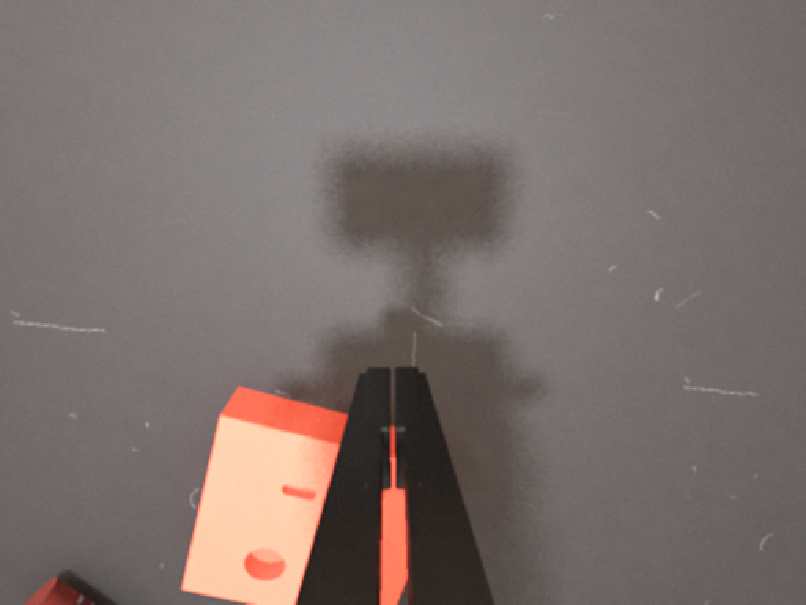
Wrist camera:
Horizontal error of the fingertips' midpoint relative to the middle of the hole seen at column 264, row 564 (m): 0.14 meters
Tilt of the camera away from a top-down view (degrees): 18 deg
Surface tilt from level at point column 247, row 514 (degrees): 0 deg
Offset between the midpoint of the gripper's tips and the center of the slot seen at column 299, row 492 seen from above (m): 0.10 meters
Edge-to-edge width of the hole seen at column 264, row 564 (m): 0.02 meters
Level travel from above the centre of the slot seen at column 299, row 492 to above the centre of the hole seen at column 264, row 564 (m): 0.05 meters
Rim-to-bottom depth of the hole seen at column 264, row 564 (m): 0.01 meters
